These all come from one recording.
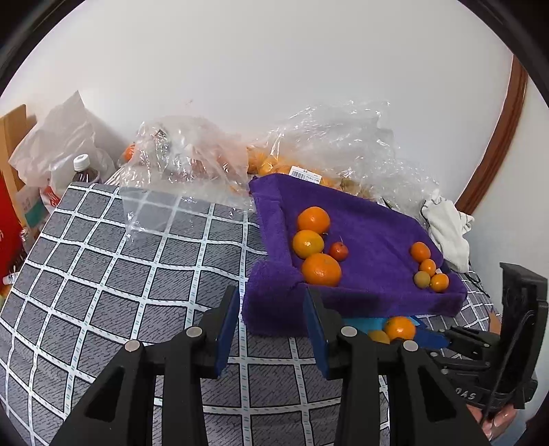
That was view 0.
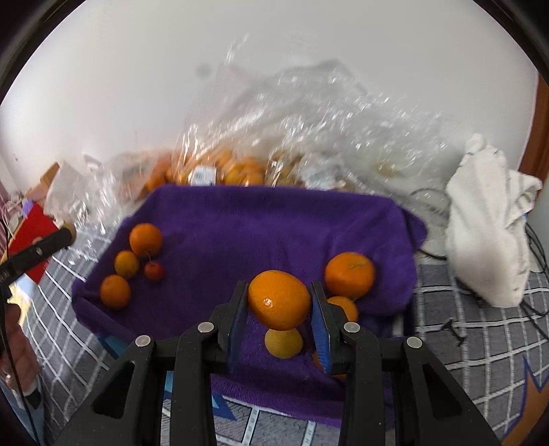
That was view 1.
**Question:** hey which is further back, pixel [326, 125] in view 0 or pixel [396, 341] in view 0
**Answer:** My answer is pixel [326, 125] in view 0.

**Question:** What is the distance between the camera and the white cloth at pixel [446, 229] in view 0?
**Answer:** Maybe 372 millimetres.

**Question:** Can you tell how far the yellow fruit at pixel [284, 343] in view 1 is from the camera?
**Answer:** 135 millimetres, roughly.

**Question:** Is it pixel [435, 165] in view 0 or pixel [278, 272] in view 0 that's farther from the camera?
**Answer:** That's pixel [435, 165] in view 0.

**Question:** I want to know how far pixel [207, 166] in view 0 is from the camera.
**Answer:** Around 258 millimetres.

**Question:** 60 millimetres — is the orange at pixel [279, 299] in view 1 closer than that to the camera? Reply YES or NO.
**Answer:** NO

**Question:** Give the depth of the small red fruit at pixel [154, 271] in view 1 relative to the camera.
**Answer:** The small red fruit at pixel [154, 271] in view 1 sits about 197 millimetres away.

